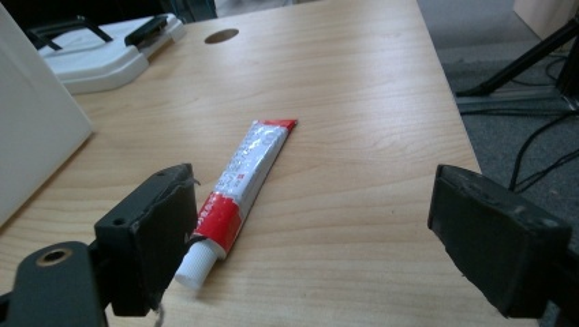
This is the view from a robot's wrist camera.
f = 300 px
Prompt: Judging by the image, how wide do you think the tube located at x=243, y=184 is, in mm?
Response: approximately 22mm

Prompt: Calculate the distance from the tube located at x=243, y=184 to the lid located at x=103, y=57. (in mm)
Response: approximately 308mm

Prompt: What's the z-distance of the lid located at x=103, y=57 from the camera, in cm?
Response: approximately 35.3cm

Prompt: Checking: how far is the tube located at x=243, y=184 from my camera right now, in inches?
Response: approximately 6.4in

